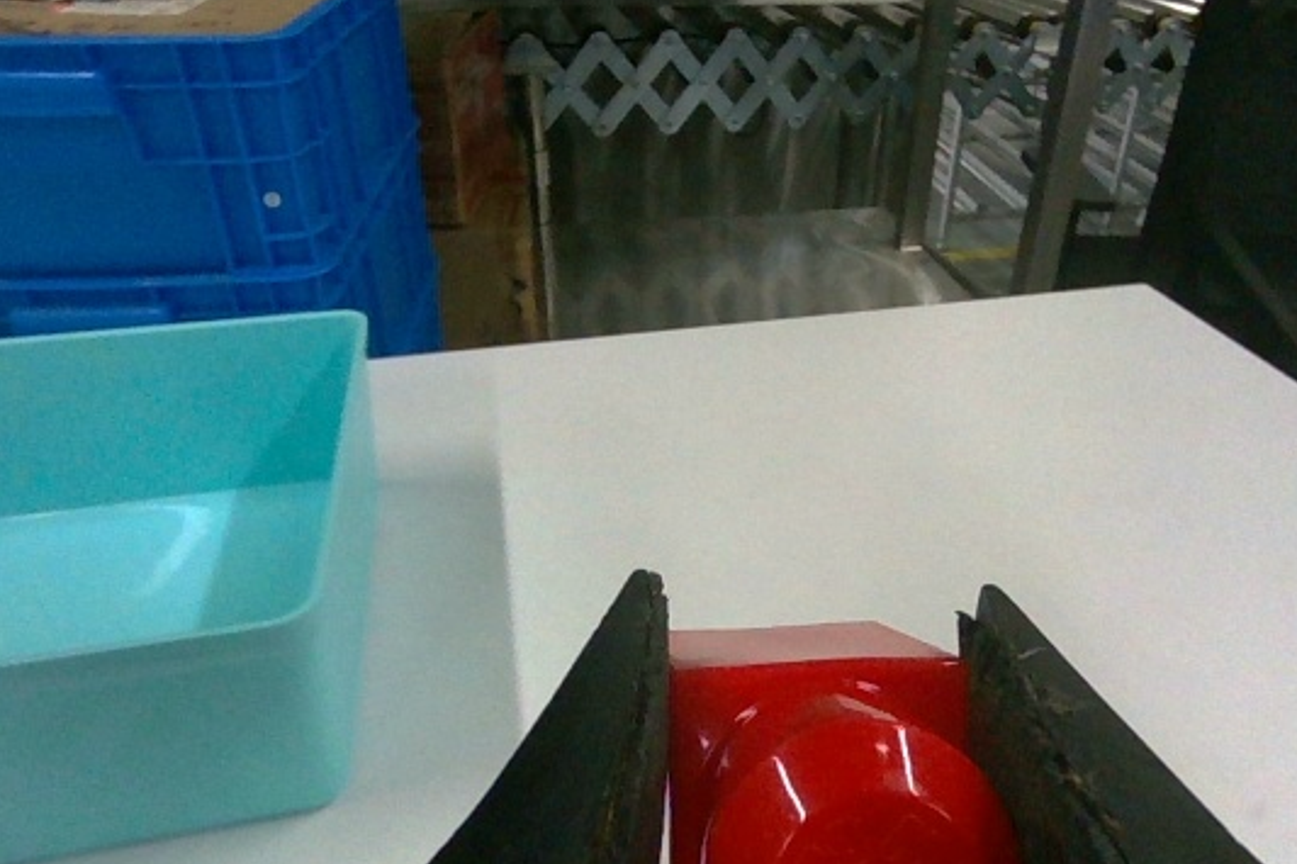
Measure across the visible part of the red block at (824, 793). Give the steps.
True span ≈ 2.7 cm
Edge pixels: (667, 793), (996, 793)
Span in pixels = 996 - 667 = 329 px
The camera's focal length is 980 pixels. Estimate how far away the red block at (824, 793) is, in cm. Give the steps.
Distance = focal length * true span / span in pixels = 980 * 2.7 / 329 = 8.0 cm
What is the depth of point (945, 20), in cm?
138.5
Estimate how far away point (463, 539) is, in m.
0.510
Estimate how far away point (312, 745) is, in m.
0.349
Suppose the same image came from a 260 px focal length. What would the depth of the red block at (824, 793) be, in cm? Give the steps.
Distance = focal length * true span / span in pixels = 260 * 2.7 / 329 = 2.1 cm
